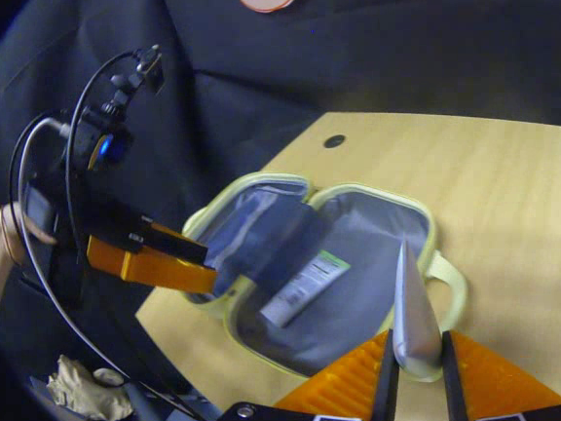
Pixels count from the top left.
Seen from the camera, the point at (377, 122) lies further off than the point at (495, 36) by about 350 millimetres.
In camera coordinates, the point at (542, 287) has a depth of 267 millimetres.
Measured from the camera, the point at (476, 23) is 330 millimetres away.
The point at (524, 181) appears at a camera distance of 375 millimetres.
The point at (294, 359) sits 355 millimetres from the camera.
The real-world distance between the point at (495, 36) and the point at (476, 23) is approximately 38 millimetres.
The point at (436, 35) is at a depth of 399 millimetres.
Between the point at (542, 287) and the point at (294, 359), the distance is 326 millimetres.
